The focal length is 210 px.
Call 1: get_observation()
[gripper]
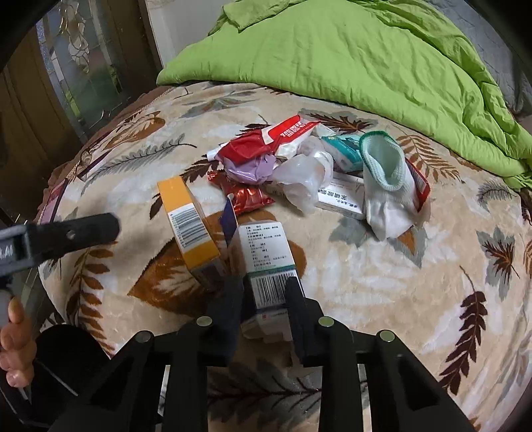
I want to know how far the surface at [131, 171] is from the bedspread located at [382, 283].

About 37.0 cm apart.

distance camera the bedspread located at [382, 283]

15.5 cm or so.

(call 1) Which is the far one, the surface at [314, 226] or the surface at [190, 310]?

Looks like the surface at [314, 226].

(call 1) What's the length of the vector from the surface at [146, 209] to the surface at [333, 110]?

About 37.8 cm, straight-line.

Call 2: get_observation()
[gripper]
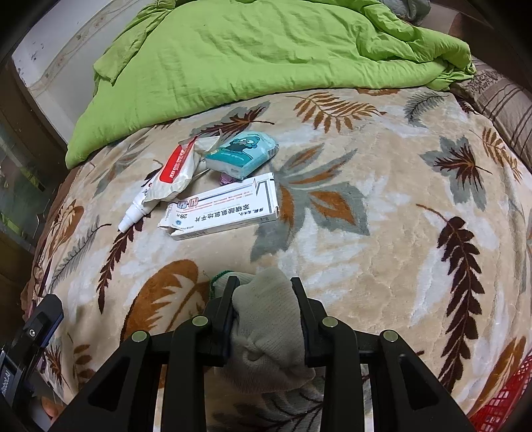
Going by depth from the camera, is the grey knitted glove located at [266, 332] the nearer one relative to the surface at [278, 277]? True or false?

True

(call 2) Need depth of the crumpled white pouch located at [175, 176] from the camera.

I'd say 20.9 cm.

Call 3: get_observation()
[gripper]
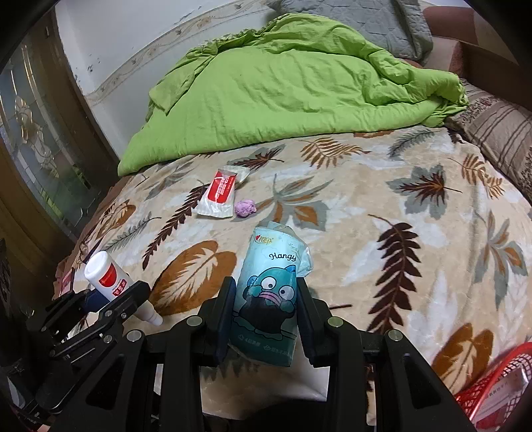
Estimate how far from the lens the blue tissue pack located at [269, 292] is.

Roughly 10.4 cm.

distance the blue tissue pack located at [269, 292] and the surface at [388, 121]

I'd say 54.3 cm.

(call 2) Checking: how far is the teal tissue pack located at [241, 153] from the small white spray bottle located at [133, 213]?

About 15.8 cm, straight-line.

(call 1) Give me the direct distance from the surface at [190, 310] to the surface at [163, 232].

My estimate is 9.0 cm.

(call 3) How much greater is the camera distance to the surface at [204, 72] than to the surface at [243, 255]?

It's 26.3 cm deeper.

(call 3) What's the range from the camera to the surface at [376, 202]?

26.9 cm from the camera.

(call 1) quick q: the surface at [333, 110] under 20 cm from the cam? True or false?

False

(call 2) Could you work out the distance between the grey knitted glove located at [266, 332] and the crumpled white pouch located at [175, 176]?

19.4 cm or so.

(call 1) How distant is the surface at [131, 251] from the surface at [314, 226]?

Roughly 19.3 cm.

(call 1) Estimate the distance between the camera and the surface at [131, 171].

It's about 27.3 cm away.

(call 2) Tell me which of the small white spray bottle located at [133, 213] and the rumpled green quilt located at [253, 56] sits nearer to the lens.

It looks like the small white spray bottle is nearer.

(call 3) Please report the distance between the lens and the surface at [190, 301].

Looks like 24.0 cm.

